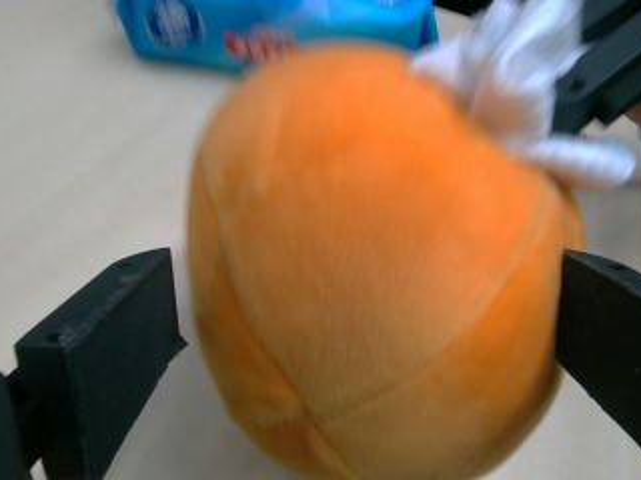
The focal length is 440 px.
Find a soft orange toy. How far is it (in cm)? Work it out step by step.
Location: (379, 235)
Endpoints: (189, 263), (559, 263)
Size in the image = 559 - 189 = 370 px
True size ≈ 7.1 cm
Distance = focal length × true size / size in the image = 440 × 7.1 / 370 = 8.4 cm
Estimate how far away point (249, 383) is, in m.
0.084
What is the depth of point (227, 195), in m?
0.087
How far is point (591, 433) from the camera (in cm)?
16.9
